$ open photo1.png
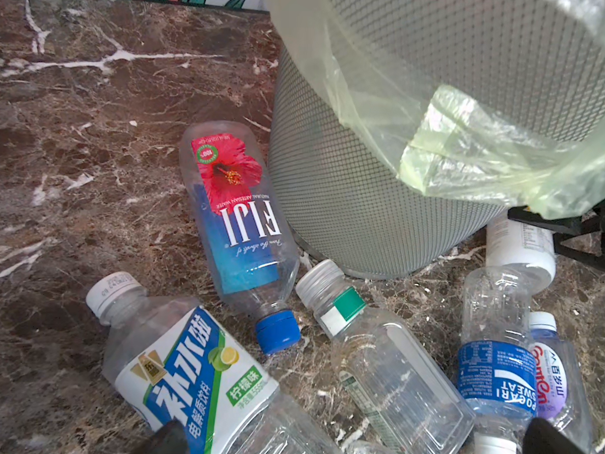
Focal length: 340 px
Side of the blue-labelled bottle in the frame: right.
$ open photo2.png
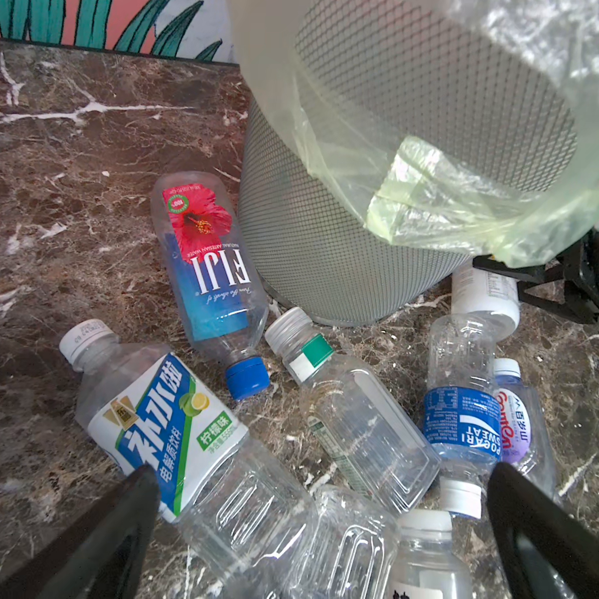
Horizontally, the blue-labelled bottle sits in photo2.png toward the right.
